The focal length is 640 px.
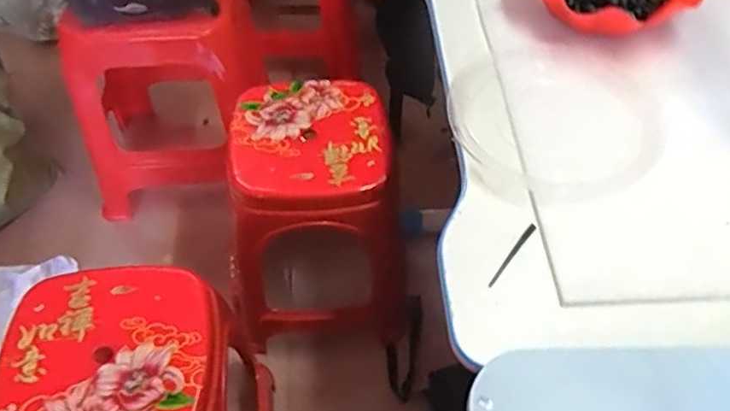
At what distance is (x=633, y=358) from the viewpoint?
0.500 m

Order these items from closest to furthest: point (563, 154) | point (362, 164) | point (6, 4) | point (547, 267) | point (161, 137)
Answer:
point (547, 267) → point (563, 154) → point (362, 164) → point (161, 137) → point (6, 4)

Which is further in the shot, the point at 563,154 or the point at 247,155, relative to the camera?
the point at 247,155

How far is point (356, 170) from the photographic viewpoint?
0.998 metres

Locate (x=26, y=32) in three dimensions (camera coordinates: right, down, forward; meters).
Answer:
(-1.008, -0.513, 1.894)

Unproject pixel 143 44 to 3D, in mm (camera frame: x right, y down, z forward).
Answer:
(-424, -308, 1220)

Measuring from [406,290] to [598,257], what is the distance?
0.723 m

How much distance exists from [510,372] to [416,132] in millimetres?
1112

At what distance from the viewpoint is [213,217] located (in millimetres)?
1457

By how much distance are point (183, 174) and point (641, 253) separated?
110.2 cm

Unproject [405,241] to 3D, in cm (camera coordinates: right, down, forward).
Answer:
(8.6, 7.8, 137.0)

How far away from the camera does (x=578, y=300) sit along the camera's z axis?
60.3cm

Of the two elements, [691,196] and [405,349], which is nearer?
[691,196]

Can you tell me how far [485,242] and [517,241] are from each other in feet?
0.108

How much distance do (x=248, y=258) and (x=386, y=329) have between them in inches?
14.34

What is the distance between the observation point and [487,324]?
23.28 inches

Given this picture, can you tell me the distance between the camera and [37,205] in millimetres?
1534

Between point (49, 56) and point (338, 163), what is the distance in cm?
130.9

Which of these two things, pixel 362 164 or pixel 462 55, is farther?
pixel 362 164

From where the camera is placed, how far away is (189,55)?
126.5cm

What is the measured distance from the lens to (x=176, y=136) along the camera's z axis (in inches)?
67.20

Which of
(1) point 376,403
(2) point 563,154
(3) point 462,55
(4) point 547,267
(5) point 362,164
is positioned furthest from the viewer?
(1) point 376,403

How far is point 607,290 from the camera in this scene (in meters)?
0.606
